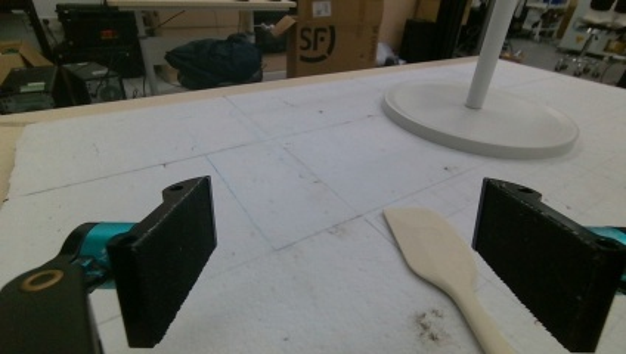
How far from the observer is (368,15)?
1.871m

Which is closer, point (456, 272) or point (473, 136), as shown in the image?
point (456, 272)

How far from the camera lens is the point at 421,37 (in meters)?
2.795

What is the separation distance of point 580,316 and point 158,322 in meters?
0.087

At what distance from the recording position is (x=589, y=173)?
0.287m

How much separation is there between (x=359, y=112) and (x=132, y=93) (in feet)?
6.585

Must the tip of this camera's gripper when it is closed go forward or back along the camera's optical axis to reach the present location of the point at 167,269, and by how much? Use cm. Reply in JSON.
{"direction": "back", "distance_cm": 4.2}

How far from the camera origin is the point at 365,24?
189.3 centimetres

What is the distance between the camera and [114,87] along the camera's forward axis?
1.484 metres

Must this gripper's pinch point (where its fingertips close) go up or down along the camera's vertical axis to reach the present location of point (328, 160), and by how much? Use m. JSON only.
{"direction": "up", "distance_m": 0.023}

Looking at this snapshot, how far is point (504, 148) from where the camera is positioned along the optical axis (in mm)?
297

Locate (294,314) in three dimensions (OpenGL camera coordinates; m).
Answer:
(-0.009, -0.067, -0.155)

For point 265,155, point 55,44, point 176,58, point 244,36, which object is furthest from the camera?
point 55,44

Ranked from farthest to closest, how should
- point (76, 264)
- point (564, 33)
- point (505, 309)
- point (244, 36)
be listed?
point (564, 33) > point (244, 36) > point (505, 309) > point (76, 264)

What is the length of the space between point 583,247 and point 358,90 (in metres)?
0.410

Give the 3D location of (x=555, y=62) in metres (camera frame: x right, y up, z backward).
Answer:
(2.171, 1.028, -2.846)

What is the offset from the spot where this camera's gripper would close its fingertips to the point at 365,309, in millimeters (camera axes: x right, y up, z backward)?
(16, -58, -46)

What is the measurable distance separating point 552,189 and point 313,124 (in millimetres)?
223

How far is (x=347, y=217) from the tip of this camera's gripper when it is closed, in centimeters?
10.8

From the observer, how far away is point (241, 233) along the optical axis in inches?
7.85

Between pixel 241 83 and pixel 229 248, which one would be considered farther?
pixel 241 83

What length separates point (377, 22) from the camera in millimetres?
1904

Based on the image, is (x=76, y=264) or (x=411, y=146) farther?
(x=411, y=146)

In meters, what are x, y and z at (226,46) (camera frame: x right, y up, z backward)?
(-0.312, 0.470, -1.146)

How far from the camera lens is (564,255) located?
0.068m

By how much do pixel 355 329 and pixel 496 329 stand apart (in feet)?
0.226

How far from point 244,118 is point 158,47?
1667 millimetres
